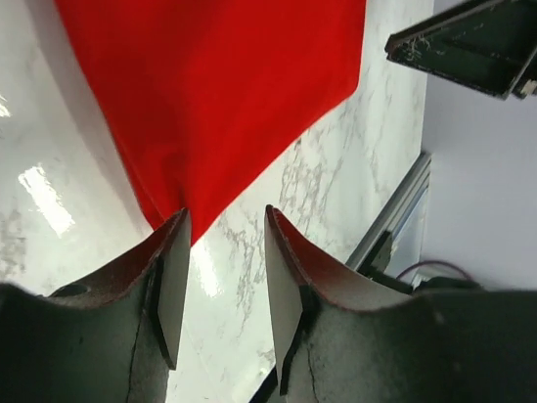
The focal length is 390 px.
Query: In the approach direction, what's the distance between the fingertips and the red cloth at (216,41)? Tell me briefly.
Result: I'd say 9.1 centimetres.
Query: is it lined up with the red cloth within 4 centimetres or not
Return a boolean.
Result: True
